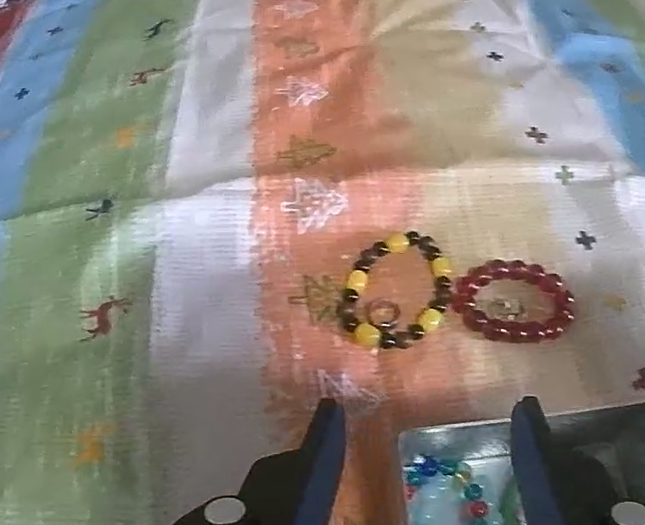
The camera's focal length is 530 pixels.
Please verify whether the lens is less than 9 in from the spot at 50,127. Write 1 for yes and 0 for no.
0
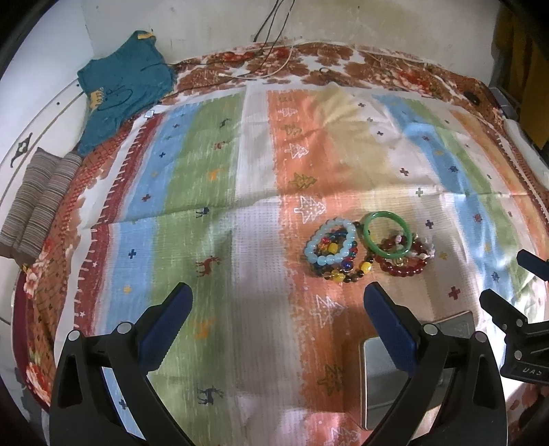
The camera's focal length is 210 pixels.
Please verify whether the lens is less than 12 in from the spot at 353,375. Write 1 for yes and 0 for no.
1
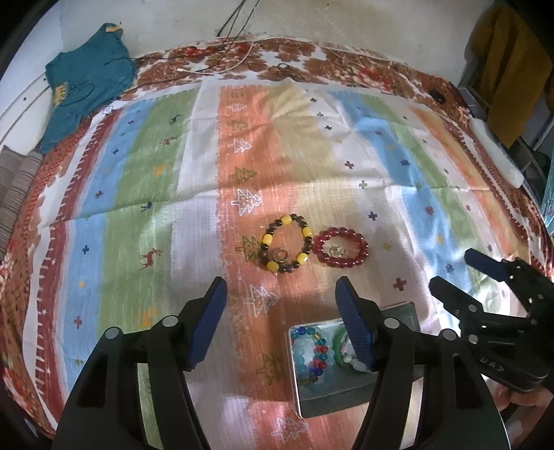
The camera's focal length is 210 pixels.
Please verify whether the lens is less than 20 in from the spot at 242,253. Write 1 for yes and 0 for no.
1
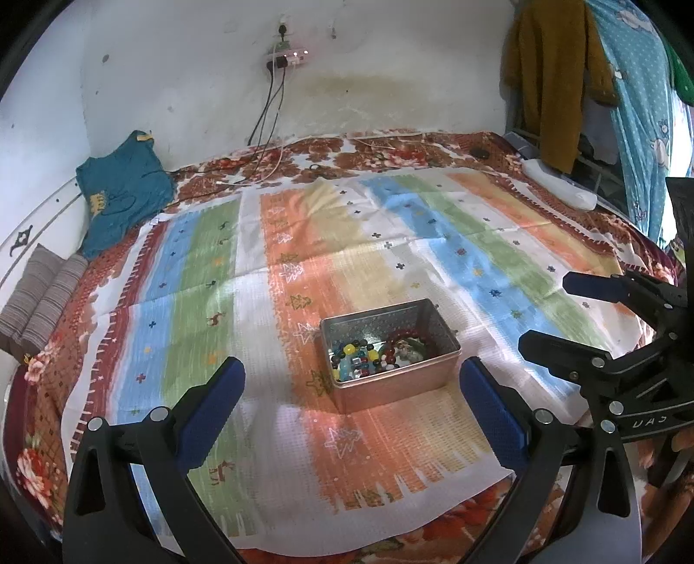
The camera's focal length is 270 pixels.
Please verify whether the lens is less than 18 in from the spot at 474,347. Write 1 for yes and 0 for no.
1
